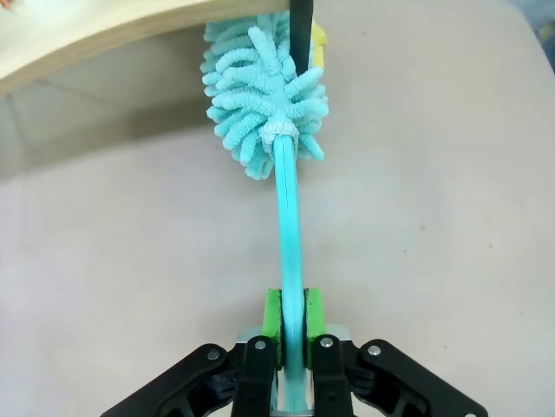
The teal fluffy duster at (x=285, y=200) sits 13.6cm from the camera.
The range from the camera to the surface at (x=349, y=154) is 27.0cm.
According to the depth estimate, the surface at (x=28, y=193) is 27.1cm from the camera.
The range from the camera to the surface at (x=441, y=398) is 7.1cm.
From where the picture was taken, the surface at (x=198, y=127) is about 27.5cm away.
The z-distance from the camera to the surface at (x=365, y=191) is 26.5cm.
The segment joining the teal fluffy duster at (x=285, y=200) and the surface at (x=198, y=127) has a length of 17.5cm.
